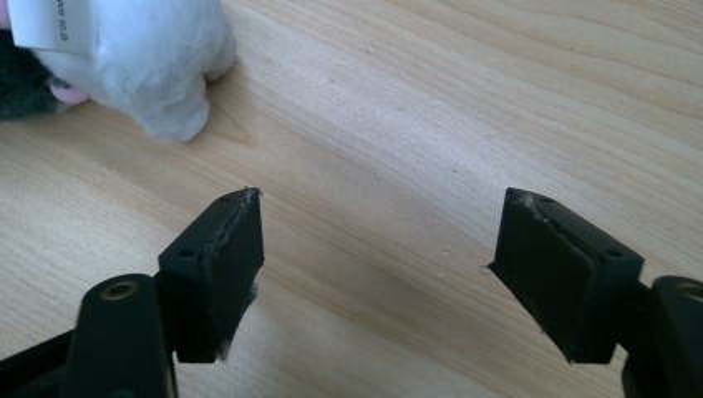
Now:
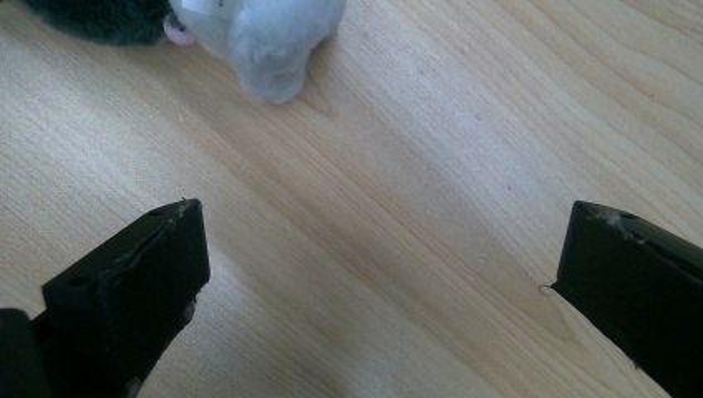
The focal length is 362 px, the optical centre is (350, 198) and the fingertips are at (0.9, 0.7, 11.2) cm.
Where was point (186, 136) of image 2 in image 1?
[108, 196]
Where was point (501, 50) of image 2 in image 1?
[406, 42]
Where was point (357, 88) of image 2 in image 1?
[271, 110]
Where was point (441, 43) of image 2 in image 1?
[346, 50]
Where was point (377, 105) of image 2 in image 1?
[294, 121]
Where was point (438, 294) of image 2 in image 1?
[408, 301]
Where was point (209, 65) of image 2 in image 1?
[120, 123]
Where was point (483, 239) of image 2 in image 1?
[441, 230]
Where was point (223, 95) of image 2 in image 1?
[138, 148]
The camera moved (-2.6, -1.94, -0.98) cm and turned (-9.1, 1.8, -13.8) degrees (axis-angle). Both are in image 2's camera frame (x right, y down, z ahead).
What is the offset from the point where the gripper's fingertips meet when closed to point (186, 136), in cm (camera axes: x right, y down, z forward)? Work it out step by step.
Same point in image 1: (108, 196)
Lens distortion: small
Without the rotation = (108, 196) rotated by (9.1, -1.8, 13.8) degrees = (99, 75)
Disparity in x = 99 − 186 = -87 px
Pixels from centre = 99 − 350 = -251 px
Depth = (focal length × move right − pixels from centre × move ahead) / disparity = (362 × (-2.6) − (-251) × (-0.98)) / (-87) = (-941.2 − 245.98) / (-87) = -1187.18 / (-87) = 13.6 cm
Right of the camera = (x − centre x) × depth / focal length = (186 − 350) × 13.6 / 362 = -6.2 cm
Down from the camera = (y − centre y) × depth / focal length = (136 − 198) × 13.6 / 362 = -2.3 cm
From the fingertips = (right, down, depth) − fingertips = (-6.2, -2.3, 13.6) − (0.9, 0.7, 11.2) = (-7.1, -3.0, 2.4) cm
If I closed now, would that point be between the fingertips? no
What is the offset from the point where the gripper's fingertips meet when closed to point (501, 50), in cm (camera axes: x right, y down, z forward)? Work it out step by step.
Same point in image 1: (406, 42)
Lens distortion: small
Without the rotation = (406, 42) rotated by (9.1, -1.8, 13.8) degrees = (444, -11)
Disparity in y = -11 − 50 = -61 px
Pixels from centre = -11 − 198 = -209 px
Depth = (focal length × move down − pixels from centre × move ahead) / disparity = (362 × (-1.94) − (-209) × (-0.98)) / (-61) = (-702.28 − 204.82) / (-61) = -907.1 / (-61) = 14.9 cm
Right of the camera = (x − centre x) × depth / focal length = (501 − 350) × 14.9 / 362 = 6.2 cm
Down from the camera = (y − centre y) × depth / focal length = (50 − 198) × 14.9 / 362 = -6.1 cm
From the fingertips = (right, down, depth) − fingertips = (6.2, -6.1, 14.9) − (0.9, 0.7, 11.2) = (5.3, -6.8, 3.7) cm
If I closed now, would that point be between the fingertips? no
